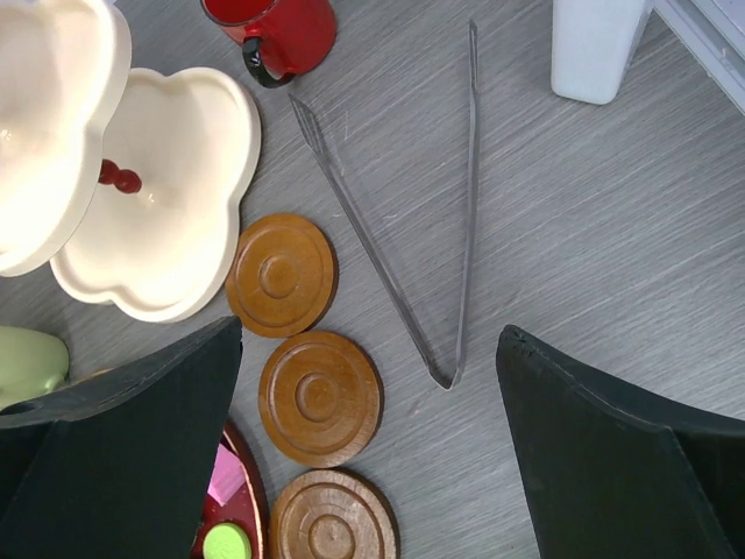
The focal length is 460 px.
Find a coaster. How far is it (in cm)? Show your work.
Position in the image: (319, 387)
Endpoints: (320, 331), (320, 467)
Apparent size = 467 - 331 = 136 px
Physical size ≈ 10.7 cm
Depth = focal length · physical size / apparent size = 460 · 10.7 / 136 = 36.2 cm
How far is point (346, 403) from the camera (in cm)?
36.0
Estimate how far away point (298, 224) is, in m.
0.390
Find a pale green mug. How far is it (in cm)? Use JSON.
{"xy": [35, 358], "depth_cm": 44.6}
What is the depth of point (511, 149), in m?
0.348
